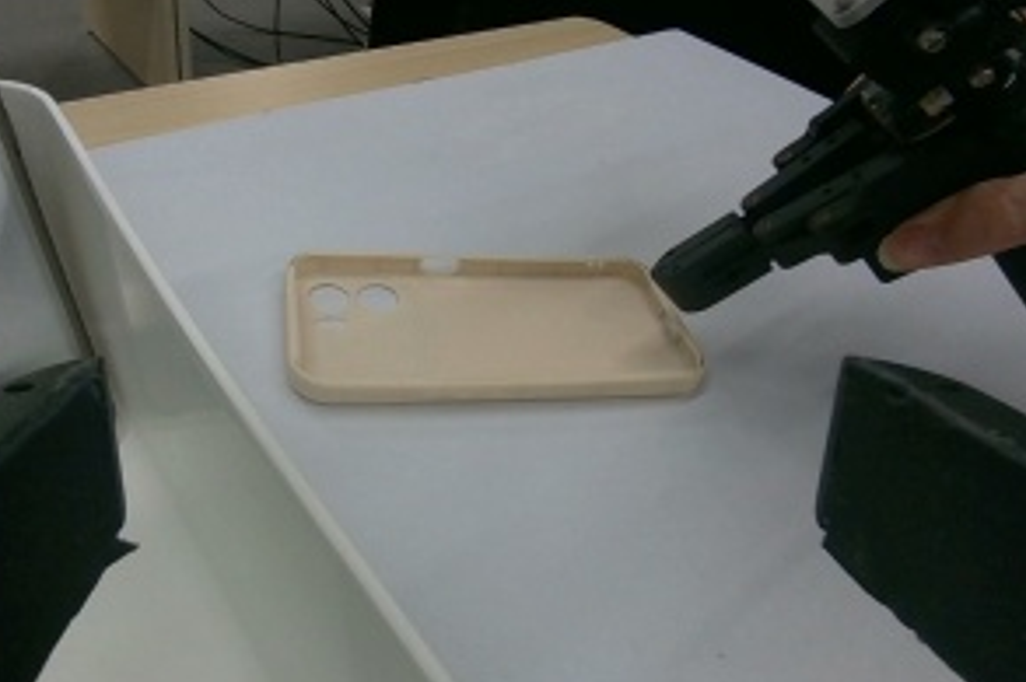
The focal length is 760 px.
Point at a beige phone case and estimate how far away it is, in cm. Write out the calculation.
Position in the image: (411, 327)
Edge pixels: (288, 328), (684, 328)
Size in pixels = 684 - 288 = 396 px
Real size ≈ 17.2 cm
Depth = focal length · real size / size in pixels = 760 · 17.2 / 396 = 33.0 cm
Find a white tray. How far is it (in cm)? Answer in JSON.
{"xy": [243, 645], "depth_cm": 20.7}
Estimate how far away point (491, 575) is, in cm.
23.6
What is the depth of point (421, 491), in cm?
25.7
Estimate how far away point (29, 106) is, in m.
0.233
